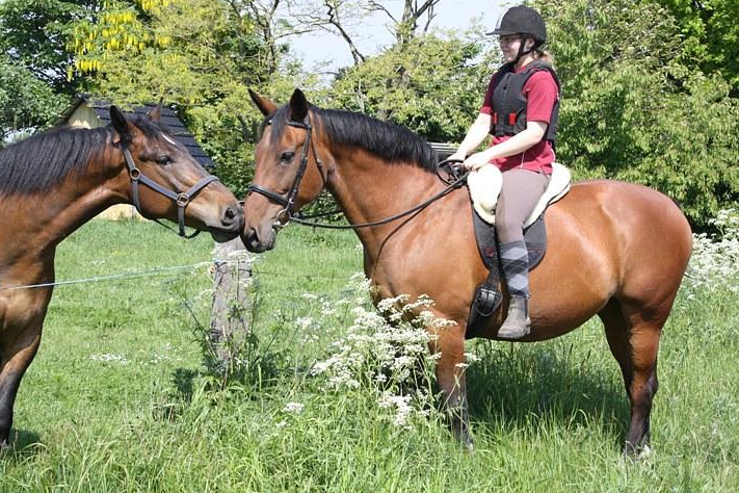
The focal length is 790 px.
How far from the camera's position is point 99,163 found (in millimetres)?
4344

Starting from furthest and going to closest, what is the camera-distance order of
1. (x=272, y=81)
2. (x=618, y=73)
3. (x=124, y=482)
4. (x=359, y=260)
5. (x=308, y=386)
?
(x=272, y=81)
(x=618, y=73)
(x=359, y=260)
(x=308, y=386)
(x=124, y=482)

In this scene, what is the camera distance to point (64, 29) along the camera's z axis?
4200cm

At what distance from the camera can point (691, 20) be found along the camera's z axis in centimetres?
3297

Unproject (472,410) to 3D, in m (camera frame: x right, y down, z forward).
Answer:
(0.74, 1.17, 5.66)

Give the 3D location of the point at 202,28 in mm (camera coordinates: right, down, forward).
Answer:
(-5988, -7792, 28364)

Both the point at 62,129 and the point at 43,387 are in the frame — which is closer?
the point at 62,129

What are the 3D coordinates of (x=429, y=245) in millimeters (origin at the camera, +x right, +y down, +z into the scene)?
(379, -3, 4983)

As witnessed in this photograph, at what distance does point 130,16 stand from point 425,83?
17.3 metres

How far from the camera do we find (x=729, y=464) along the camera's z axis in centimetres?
480

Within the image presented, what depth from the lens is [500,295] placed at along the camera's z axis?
499cm

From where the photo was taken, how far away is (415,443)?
4.17 metres

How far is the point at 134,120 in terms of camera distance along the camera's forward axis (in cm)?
447

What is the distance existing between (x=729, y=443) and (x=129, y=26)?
3715cm

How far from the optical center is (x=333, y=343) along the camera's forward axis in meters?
4.31

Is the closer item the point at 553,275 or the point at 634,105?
the point at 553,275

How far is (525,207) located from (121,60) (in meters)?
28.6

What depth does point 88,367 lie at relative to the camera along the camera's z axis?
7.50m

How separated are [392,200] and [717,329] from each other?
4.54 metres

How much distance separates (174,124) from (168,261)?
4197 millimetres

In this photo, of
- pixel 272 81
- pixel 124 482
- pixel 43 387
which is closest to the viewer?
pixel 124 482

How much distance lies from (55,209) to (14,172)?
0.31 metres

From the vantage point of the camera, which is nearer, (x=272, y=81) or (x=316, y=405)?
(x=316, y=405)
